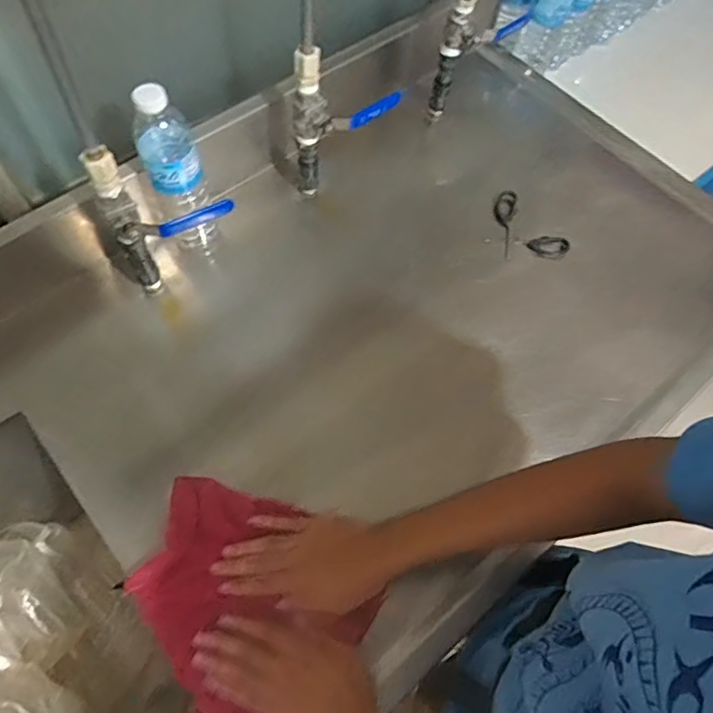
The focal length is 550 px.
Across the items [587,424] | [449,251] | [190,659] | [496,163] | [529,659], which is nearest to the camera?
[529,659]

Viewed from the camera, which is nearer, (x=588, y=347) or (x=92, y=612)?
(x=588, y=347)

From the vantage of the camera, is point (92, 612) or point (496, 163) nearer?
point (92, 612)

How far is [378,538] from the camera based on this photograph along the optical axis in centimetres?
52.5

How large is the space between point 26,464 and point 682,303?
3.090 ft

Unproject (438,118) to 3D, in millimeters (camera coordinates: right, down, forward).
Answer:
(125, -363, 863)

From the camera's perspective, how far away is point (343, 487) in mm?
670

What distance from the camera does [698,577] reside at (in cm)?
29.0

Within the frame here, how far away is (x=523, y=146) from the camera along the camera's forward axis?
2.855ft

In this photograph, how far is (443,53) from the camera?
767 mm

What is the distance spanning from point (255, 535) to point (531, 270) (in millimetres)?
485

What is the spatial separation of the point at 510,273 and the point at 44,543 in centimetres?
75.0

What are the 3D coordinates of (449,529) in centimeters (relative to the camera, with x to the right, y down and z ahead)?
(8.3, 15.6, 49.7)

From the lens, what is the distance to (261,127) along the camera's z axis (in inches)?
30.72

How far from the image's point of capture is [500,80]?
93.8 centimetres

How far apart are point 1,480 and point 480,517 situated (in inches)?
26.55

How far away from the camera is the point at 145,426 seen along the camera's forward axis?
65.7 cm

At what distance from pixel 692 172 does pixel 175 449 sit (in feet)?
5.37

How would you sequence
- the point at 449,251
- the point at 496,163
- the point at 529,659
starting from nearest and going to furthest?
1. the point at 529,659
2. the point at 449,251
3. the point at 496,163

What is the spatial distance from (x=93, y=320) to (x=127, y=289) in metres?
0.06

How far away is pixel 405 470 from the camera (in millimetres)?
661

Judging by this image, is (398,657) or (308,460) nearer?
(398,657)

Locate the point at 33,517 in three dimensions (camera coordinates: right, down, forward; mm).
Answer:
(-470, 234, 787)
